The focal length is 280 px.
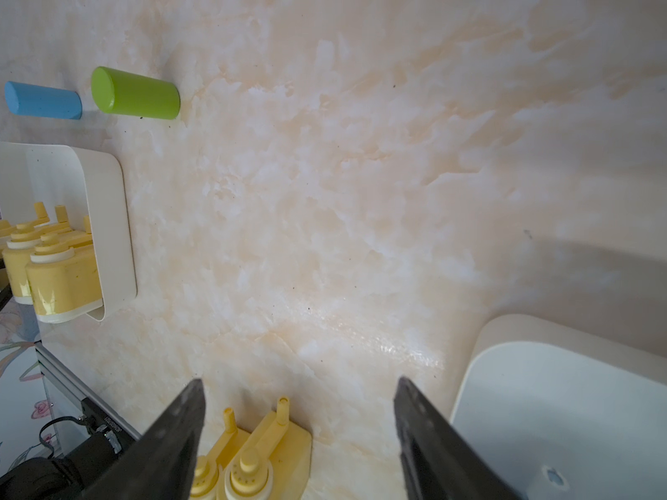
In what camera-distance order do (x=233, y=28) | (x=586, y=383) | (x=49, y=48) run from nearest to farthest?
(x=586, y=383) → (x=233, y=28) → (x=49, y=48)

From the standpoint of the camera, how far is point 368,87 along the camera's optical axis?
0.556 ft

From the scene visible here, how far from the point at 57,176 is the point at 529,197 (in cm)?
51.6

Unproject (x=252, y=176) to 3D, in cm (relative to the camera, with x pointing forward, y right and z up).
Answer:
(21.7, -6.6, 5.5)

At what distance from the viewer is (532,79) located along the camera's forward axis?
0.467ft

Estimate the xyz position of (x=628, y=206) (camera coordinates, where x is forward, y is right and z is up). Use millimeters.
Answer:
(143, 131, 19)

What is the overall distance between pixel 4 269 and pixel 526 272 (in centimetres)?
49.3

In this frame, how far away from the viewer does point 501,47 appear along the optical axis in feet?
0.470

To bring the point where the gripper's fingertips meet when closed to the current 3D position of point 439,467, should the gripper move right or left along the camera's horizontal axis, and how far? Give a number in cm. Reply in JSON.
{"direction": "right", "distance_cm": 3.8}

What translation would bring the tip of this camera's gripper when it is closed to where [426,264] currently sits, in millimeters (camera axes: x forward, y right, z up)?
(86, 68, 39)

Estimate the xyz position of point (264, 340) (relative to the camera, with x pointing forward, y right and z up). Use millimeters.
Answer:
(254, -65, -77)

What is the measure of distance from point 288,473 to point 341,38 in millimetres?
291

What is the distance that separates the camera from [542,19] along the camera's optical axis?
13.6 centimetres

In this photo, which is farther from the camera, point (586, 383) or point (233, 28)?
point (233, 28)

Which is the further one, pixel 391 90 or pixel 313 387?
pixel 313 387

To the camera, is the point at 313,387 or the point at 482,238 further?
the point at 313,387

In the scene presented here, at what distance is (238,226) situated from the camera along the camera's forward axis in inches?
9.22

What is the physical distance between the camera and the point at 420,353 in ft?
0.650

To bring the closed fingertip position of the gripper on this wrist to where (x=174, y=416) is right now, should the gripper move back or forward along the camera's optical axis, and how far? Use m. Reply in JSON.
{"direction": "back", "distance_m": 0.024}

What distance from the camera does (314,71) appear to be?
0.179 metres

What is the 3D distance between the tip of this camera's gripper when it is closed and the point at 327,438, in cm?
18.7

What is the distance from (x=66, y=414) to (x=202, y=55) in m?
0.746

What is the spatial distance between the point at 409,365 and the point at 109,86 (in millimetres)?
280

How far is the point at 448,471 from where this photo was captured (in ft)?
0.247

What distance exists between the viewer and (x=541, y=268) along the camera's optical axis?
0.526ft

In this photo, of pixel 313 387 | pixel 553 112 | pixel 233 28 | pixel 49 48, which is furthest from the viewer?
pixel 49 48

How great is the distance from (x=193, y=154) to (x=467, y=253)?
22.8 centimetres
